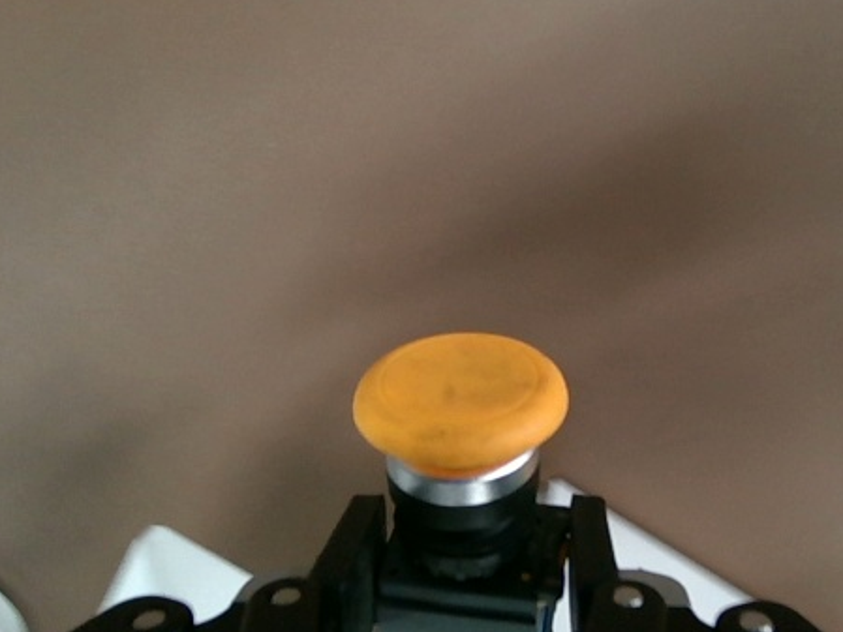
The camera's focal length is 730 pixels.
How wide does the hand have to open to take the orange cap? About 38 millimetres.
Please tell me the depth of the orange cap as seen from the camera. Estimated at 130 millimetres.
